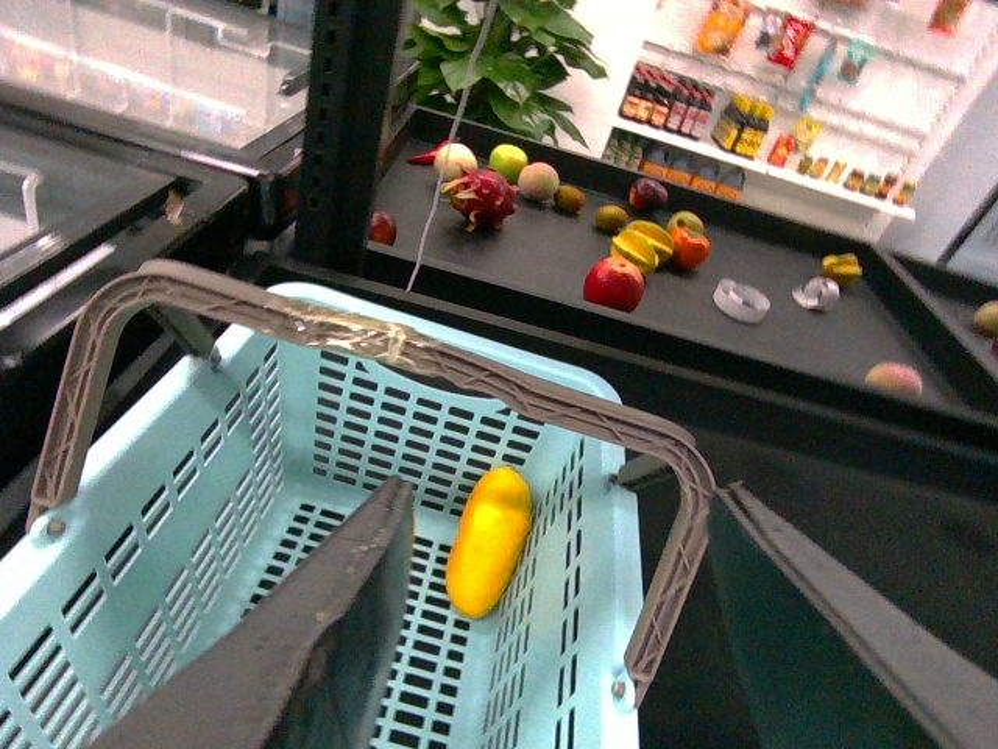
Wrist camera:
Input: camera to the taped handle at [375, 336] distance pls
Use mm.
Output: The camera is 246 mm from the taped handle at [375, 336].
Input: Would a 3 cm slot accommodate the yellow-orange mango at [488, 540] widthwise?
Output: No
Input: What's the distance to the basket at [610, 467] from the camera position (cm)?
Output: Looks like 42.3 cm.
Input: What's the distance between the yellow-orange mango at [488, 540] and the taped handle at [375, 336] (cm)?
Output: Close to 28.6 cm.
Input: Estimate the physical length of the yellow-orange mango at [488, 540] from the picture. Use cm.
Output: That's around 12.5 cm.
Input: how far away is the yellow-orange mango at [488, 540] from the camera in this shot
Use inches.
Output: It's 19.3 in away.
